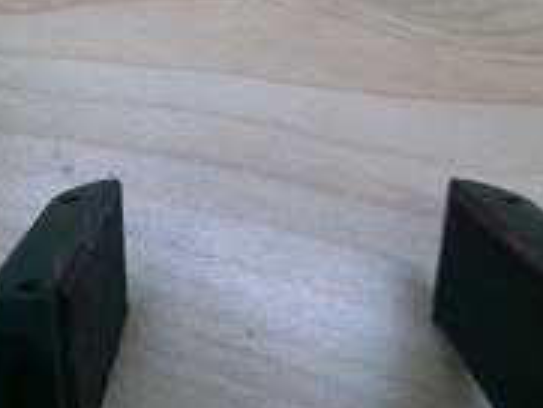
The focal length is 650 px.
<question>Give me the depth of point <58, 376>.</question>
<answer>6.7 cm</answer>
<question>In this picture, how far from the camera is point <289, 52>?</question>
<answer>13.8 cm</answer>
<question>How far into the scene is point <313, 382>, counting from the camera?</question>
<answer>10.4 cm</answer>
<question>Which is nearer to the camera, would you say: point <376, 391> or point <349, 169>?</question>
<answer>point <376, 391></answer>
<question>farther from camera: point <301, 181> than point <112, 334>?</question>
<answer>yes</answer>
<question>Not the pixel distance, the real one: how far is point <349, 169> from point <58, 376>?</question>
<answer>7.3 cm</answer>
